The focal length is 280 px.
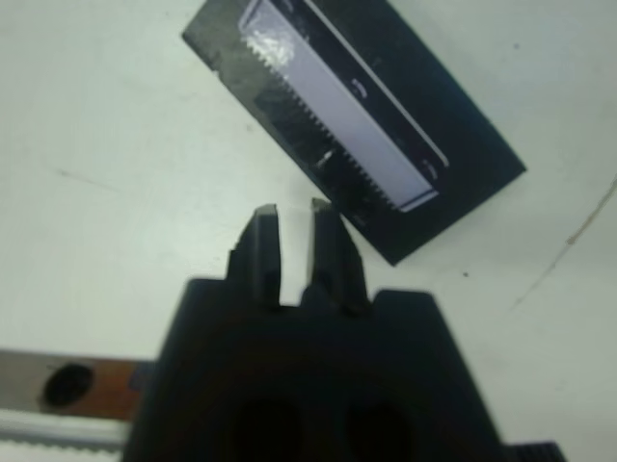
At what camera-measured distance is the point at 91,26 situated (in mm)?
128

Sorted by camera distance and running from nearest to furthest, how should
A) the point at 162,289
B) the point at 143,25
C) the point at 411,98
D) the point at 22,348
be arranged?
the point at 411,98 < the point at 143,25 < the point at 162,289 < the point at 22,348

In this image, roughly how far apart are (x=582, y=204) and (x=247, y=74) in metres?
0.141

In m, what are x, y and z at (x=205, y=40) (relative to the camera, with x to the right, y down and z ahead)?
(-0.030, -0.067, 0.099)

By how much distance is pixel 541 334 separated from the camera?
0.131 metres

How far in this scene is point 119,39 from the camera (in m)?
0.127

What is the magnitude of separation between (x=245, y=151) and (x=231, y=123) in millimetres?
13

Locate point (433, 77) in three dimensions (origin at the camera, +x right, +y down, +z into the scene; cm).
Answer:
(4.6, -5.0, 9.2)

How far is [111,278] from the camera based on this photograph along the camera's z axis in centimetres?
16.5

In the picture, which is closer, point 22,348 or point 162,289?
point 162,289

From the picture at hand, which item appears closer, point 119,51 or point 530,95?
point 530,95

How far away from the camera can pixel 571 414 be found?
0.139m

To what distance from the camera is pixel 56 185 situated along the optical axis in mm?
154

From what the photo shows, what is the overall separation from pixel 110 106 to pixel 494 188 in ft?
0.551

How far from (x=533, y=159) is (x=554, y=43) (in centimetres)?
4.1

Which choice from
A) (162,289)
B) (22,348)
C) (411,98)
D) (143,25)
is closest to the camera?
(411,98)

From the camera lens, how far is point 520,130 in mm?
108

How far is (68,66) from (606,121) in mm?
232

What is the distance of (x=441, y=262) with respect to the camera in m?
0.129

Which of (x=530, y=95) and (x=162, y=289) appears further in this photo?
(x=162, y=289)

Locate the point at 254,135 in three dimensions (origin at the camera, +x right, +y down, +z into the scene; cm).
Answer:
(-1.7, -4.4, 12.8)

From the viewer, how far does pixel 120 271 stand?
16.2 centimetres

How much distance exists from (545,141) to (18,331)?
318 millimetres
